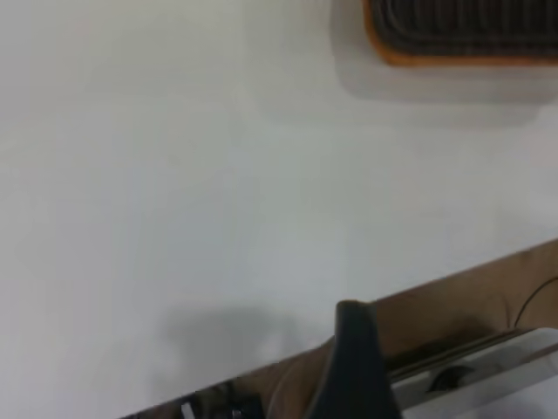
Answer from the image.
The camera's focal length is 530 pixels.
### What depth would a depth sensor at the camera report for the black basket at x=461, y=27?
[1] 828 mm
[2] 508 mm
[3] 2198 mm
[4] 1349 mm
[2] 508 mm

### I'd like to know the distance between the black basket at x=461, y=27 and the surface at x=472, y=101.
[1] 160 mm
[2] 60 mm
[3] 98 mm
[3] 98 mm

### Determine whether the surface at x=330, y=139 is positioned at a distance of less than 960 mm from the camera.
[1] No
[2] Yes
[2] Yes

